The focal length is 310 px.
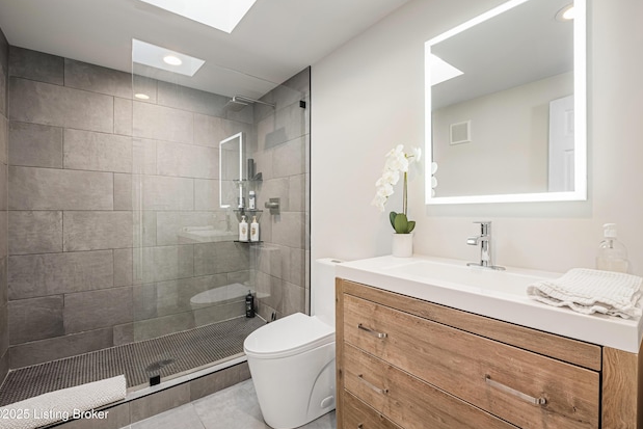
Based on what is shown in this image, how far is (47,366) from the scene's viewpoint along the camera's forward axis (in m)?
2.30

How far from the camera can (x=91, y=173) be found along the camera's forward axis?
2.50 metres

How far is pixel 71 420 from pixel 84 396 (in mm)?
175

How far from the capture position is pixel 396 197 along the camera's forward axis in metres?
1.83

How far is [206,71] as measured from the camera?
212 cm

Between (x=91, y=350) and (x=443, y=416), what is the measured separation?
8.99ft

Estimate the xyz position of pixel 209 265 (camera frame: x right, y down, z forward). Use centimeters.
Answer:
(-80, 36, 220)

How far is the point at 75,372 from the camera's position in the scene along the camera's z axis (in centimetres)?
220

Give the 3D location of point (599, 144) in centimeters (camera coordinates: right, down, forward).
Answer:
(101, -25, 111)

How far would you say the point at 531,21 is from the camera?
128 cm

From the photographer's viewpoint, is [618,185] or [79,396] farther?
[79,396]

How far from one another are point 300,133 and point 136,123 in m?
1.18

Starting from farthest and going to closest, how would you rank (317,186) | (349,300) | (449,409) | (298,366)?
(317,186) > (298,366) > (349,300) > (449,409)

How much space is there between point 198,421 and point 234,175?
1.56m

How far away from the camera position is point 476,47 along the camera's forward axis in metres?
1.47

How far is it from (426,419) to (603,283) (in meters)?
0.68

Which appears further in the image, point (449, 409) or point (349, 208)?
point (349, 208)

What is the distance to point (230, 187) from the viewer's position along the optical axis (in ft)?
7.34

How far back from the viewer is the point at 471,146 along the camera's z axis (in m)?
1.50

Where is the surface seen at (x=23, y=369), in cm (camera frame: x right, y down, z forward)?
(-216, 112, 226)

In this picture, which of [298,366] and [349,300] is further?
[298,366]

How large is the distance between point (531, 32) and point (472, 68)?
0.26 m

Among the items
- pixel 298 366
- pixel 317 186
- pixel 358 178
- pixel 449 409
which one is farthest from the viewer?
pixel 317 186
